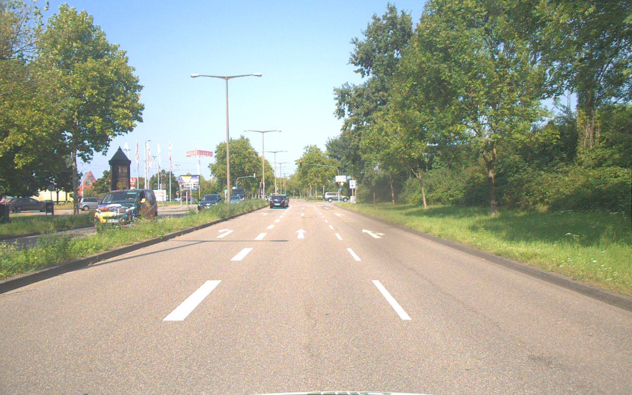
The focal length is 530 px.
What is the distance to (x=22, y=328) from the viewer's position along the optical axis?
6.10 m

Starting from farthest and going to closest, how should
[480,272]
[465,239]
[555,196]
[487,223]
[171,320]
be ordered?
[555,196]
[487,223]
[465,239]
[480,272]
[171,320]

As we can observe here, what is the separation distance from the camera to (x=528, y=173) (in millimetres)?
31228

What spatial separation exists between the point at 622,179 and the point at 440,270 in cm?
1367

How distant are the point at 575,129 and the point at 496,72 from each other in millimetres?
10455

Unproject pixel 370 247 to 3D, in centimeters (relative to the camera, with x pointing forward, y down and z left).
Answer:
(1590, 150, -148)

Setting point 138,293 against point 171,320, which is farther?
point 138,293

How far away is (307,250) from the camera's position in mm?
14935

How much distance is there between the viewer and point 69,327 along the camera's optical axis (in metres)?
6.04

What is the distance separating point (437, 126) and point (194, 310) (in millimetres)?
17096

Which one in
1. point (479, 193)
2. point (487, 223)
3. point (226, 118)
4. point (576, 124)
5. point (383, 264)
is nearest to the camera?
point (383, 264)

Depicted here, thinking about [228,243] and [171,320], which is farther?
[228,243]

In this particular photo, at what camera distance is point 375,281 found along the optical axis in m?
9.33

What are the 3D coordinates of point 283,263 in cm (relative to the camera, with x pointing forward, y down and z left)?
(1200, 149, 84)

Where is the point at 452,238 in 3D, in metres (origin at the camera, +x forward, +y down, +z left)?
(16.63, 1.33, -4.11)

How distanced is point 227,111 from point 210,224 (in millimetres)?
15661

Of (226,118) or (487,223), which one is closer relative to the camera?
(487,223)

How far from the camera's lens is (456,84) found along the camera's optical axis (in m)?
21.7

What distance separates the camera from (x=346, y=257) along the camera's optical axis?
1317 cm

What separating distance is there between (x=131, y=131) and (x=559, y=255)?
28705 millimetres

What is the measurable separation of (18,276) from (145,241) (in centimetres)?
660

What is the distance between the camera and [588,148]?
2768 centimetres

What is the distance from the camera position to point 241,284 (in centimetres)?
903
